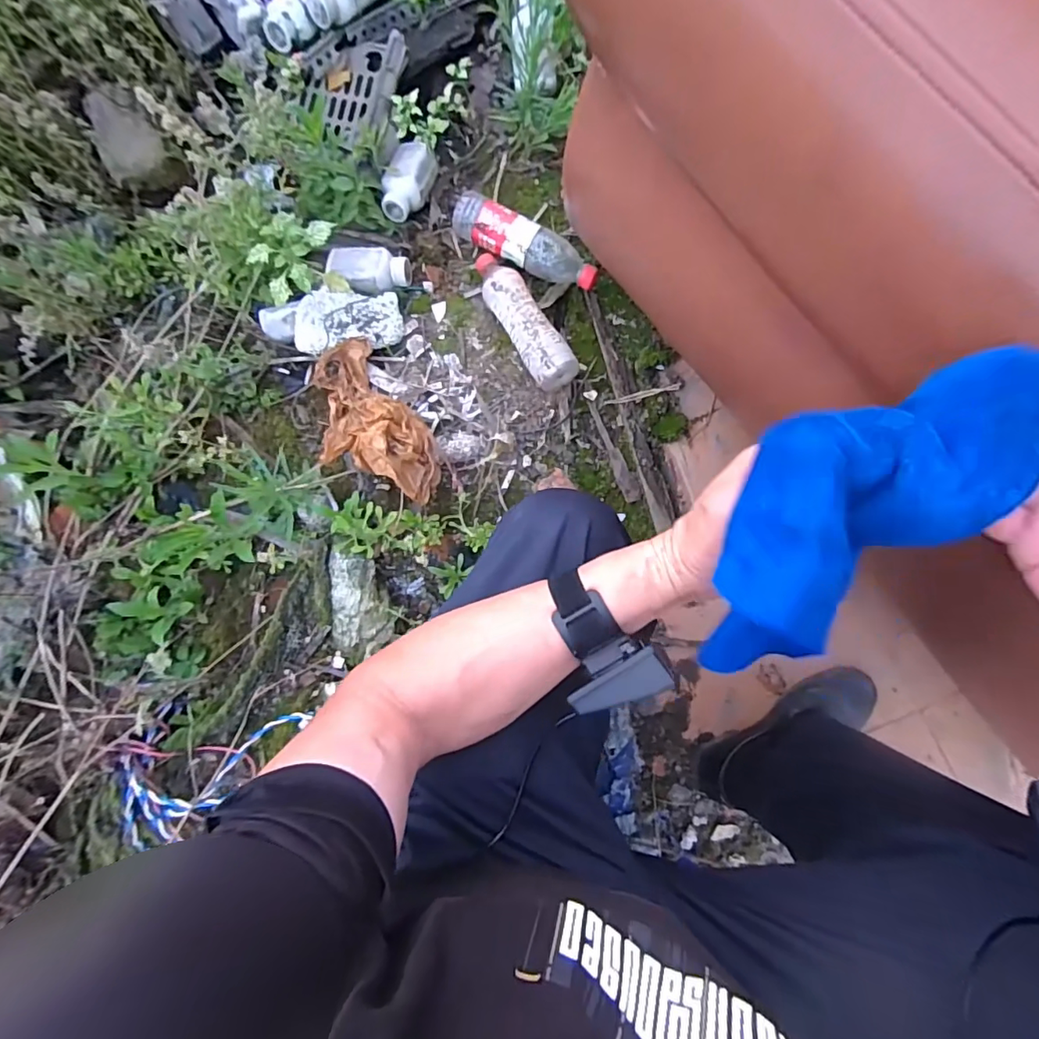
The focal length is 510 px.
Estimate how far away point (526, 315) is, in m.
0.721
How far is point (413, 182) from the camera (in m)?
0.769
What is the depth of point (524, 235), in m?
0.736
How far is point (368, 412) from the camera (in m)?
0.668
